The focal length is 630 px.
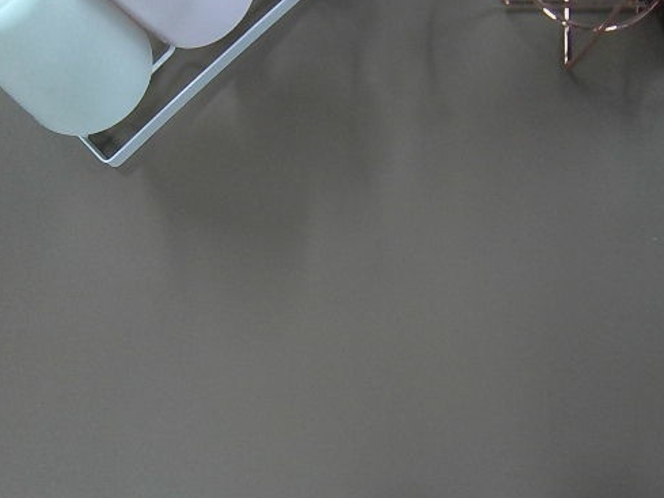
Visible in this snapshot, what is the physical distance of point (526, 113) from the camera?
41.3 cm

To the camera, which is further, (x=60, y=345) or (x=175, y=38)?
(x=60, y=345)

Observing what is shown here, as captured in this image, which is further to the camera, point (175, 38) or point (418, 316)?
point (418, 316)

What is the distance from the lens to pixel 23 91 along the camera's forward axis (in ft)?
1.025

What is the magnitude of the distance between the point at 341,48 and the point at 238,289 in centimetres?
17.5

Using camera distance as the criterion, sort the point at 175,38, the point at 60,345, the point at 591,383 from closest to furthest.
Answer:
the point at 175,38 → the point at 591,383 → the point at 60,345

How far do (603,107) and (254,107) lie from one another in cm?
23.0

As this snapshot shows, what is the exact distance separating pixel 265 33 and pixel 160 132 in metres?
0.097

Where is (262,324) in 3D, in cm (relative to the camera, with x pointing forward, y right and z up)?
(41.4, -4.5, -5.0)

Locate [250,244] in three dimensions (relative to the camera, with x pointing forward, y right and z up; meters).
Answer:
(0.420, -0.054, 0.003)

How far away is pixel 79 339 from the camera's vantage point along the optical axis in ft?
1.387

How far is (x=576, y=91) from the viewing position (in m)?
0.412

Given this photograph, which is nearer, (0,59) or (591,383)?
(0,59)

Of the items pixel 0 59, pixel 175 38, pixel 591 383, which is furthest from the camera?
pixel 591 383

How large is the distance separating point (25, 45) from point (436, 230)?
250 millimetres

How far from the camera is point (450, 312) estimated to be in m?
0.405

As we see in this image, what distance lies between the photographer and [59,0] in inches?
11.13

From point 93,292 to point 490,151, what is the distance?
10.96 inches

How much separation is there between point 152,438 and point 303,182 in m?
0.194

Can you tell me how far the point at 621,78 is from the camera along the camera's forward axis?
0.411m

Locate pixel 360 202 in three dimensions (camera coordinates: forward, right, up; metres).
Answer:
(0.416, 0.019, 0.030)

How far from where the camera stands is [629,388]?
1.285ft

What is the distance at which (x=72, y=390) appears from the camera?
1.379 ft
